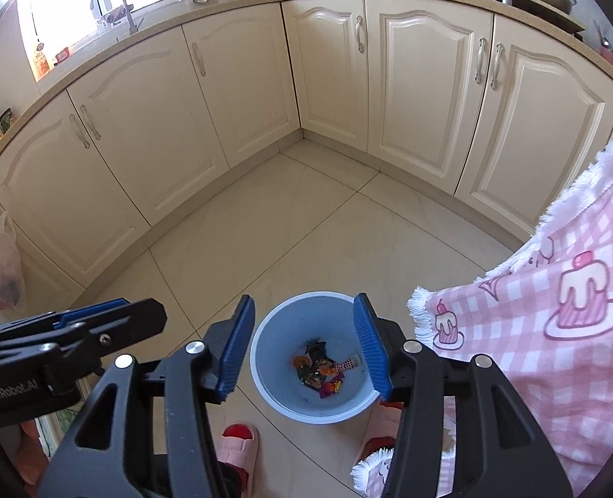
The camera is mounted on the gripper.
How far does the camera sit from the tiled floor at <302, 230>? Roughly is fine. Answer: Looks like 89 cm.
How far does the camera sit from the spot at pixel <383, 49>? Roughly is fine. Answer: Looks like 57 cm.
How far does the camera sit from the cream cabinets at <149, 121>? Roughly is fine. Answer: Looks like 64 cm.
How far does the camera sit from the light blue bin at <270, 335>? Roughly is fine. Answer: Looks like 47 cm.
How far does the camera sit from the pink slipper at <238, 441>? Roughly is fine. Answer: Looks like 47 cm.
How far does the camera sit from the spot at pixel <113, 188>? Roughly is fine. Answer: Looks like 67 cm.
